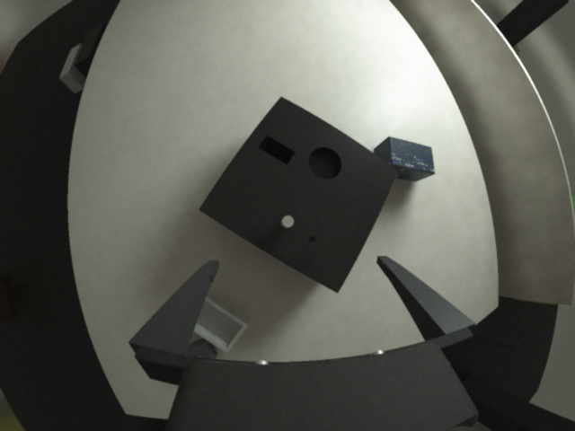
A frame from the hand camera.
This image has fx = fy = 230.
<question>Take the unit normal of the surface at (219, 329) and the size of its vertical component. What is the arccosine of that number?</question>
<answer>0°.</answer>
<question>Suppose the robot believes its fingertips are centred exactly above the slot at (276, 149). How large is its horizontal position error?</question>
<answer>11 centimeters.</answer>
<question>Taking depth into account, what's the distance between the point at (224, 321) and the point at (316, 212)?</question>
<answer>19 centimeters.</answer>
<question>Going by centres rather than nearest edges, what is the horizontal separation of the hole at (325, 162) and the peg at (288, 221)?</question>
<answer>8 centimeters.</answer>
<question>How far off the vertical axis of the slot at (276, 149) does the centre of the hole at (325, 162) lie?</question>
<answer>6 centimeters.</answer>
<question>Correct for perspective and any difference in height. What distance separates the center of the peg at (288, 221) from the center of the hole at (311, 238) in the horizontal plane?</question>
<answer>3 centimeters.</answer>
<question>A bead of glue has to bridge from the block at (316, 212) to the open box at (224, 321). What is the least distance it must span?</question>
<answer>9 centimeters.</answer>
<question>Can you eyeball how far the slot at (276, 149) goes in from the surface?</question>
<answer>3 centimeters.</answer>
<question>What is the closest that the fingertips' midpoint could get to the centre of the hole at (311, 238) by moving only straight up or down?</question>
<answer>3 centimeters.</answer>
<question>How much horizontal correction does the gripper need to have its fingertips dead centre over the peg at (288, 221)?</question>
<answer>3 centimeters.</answer>
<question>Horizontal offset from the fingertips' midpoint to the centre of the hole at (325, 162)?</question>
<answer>11 centimeters.</answer>
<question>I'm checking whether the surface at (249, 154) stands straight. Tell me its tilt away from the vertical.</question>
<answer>90°.</answer>
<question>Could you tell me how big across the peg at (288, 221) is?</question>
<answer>1 centimeter.</answer>
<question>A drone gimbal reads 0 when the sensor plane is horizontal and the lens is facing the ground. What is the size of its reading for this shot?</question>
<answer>10°.</answer>
